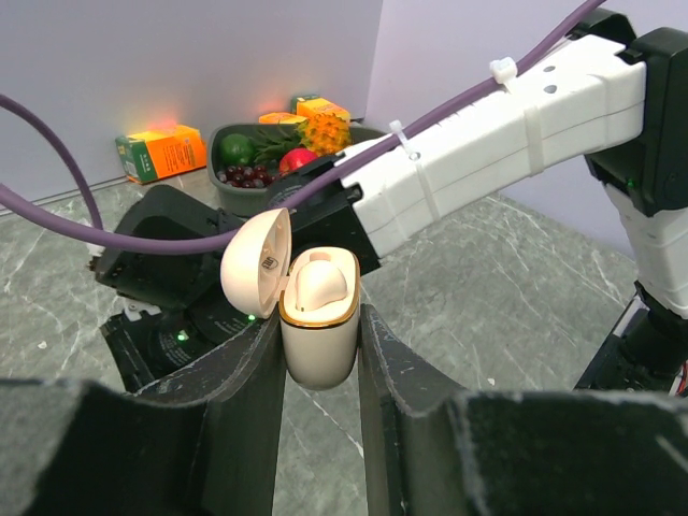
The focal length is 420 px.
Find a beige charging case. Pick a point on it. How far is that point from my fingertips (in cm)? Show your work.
Where the fingertips would meet: at (325, 310), depth ≈ 14.9 cm
Beige charging case: at (316, 290), depth ≈ 11.5 cm
Forward = object depth - fingertip depth = 11.5 - 14.9 = -3.4 cm
Right of the fingertips ≈ -0.1 cm
Down from the fingertips ≈ -0.9 cm
Total distance = sqrt(forward^2 + right^2 + down^2) = sqrt((-3.4)^2 + (-0.1)^2 + (-0.9)^2) = 3.5 cm
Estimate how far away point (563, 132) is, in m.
0.25
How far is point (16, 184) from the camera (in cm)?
64.1
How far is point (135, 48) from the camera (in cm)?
66.1
